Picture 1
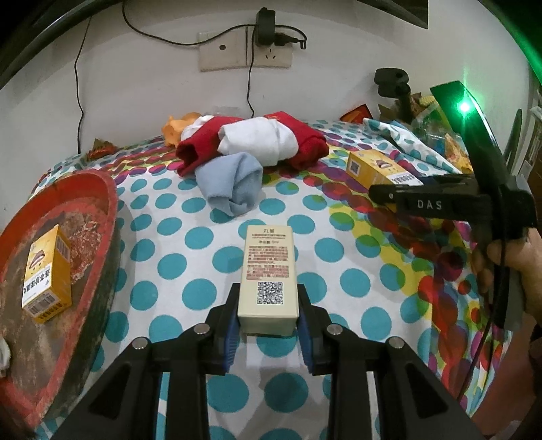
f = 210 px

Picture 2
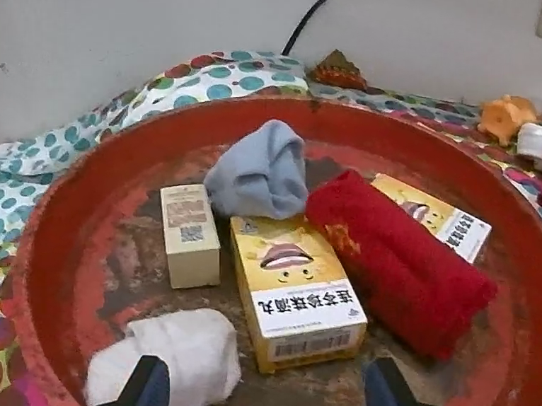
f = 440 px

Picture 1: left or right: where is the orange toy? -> left
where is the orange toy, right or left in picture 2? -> right
